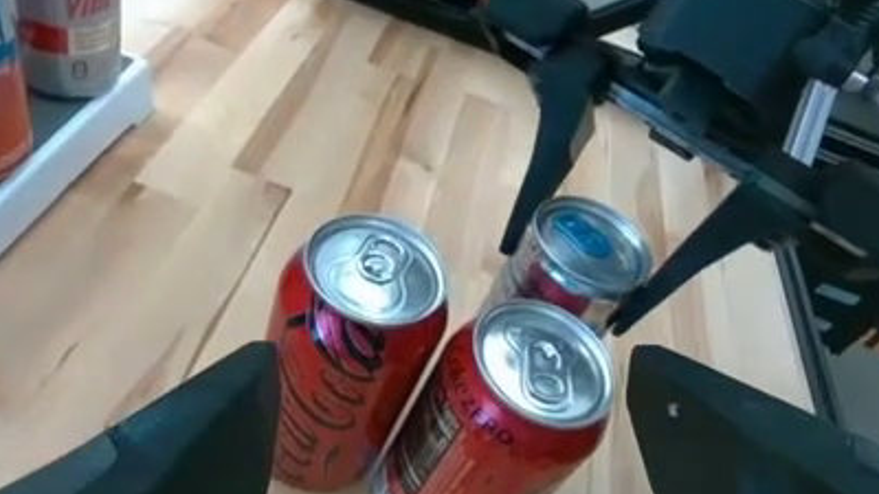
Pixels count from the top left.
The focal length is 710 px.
In pixel coordinates with the origin at the top-left and y increasing downward, which has the smaller y value: the lowest dark-topped can at [576, 266] or the red can at [508, 418]? Answer in JSON. -> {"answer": "the lowest dark-topped can"}
If the photo were read like a map with north at the top, which of the red can at [508, 418] or the lowest dark-topped can at [576, 266] would be further south? Answer in JSON. -> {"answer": "the red can"}
